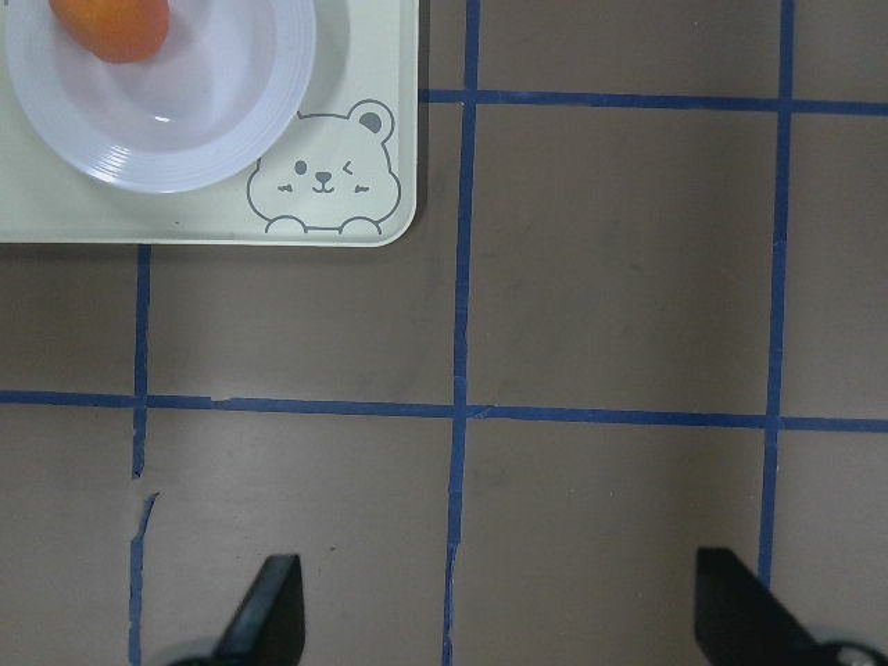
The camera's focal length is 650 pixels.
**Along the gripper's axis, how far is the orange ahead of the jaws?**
Around 29.9 cm.

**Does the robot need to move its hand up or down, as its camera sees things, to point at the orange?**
Up.

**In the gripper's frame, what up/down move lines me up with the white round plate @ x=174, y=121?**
Up 18.0 cm.

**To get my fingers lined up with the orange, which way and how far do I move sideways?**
Left 22.9 cm.

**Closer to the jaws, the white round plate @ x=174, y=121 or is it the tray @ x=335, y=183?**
The tray.

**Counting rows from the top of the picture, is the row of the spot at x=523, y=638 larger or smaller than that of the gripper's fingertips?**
Larger.

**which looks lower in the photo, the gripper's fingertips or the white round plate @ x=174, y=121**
The gripper's fingertips.

